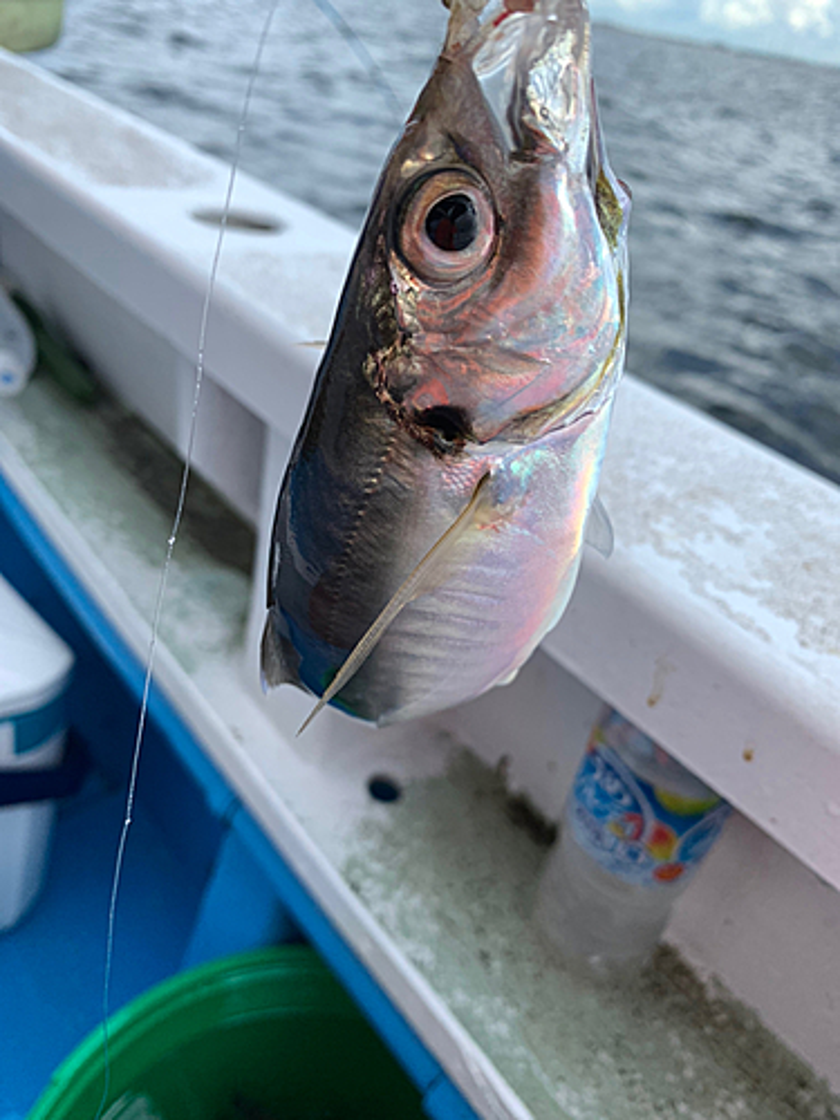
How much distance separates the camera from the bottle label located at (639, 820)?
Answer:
52.0 cm
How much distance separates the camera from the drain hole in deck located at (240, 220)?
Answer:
77.8 cm
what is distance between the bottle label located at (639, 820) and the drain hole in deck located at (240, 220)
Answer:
45.2 cm
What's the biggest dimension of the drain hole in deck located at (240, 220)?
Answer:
5.6 cm
